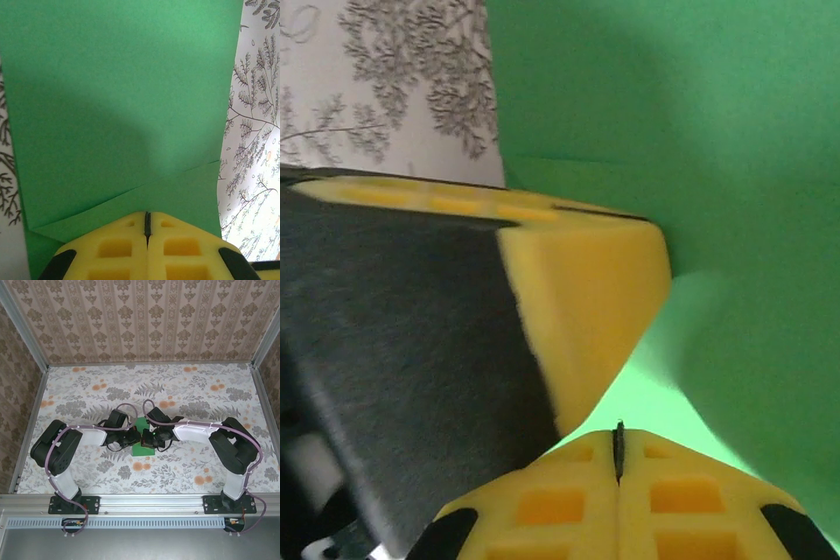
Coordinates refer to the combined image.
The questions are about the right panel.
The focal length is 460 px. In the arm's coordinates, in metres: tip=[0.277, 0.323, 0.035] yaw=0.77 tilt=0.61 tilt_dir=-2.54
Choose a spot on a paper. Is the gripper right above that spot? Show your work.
Paper: pixel (796, 234)
Spot straight below the gripper: (667, 401)
Gap right in the image ~ 0.025 m
Gap up in the image ~ 0.046 m
Image right, in the arm's axes = (cos(yaw), sin(yaw)) = (cos(0.77), sin(0.77)) = (0.718, 0.696)
Image up, in the arm's axes = (-sin(yaw), cos(yaw)) = (-0.696, 0.718)
Move = gap right * image right + gap up * image up = 0.025 * (0.718, 0.696) + 0.046 * (-0.696, 0.718) = (-0.014, 0.050) m
New position = tip + move = (0.277, 0.323) + (-0.014, 0.050) = (0.263, 0.373) m
Length of the move = sqrt((-0.014)**2 + 0.050**2) = 0.052 m
Lined up (within 0.02 m)? 0.052 >= 0.02, so no
